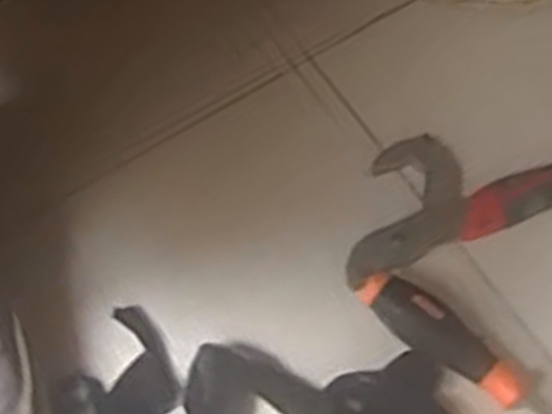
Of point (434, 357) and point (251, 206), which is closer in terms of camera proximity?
point (434, 357)

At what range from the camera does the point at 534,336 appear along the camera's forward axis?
593 mm

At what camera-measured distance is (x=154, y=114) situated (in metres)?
0.675

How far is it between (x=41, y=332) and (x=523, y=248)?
0.935 feet

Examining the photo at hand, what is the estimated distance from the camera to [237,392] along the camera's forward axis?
58.1 centimetres

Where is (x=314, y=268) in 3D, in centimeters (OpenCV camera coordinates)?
(2.4, 3.7, 64.1)

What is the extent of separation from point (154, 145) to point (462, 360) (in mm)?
237

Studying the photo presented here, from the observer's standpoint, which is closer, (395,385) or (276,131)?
(395,385)

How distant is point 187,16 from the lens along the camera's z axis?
697mm

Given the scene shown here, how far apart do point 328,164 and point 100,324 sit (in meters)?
0.175

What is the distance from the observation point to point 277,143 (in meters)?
0.675

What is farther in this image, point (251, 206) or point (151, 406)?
point (251, 206)

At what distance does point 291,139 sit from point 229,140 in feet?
0.131

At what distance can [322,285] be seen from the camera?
0.634 meters

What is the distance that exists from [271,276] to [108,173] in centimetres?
12.0

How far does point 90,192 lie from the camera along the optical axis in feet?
2.121

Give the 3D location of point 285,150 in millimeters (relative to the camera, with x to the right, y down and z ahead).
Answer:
(6, -36, 674)

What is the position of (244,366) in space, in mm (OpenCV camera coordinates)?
(-17, 89, 584)

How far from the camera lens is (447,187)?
635 millimetres

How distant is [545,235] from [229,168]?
199mm

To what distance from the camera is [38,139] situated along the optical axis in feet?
2.130
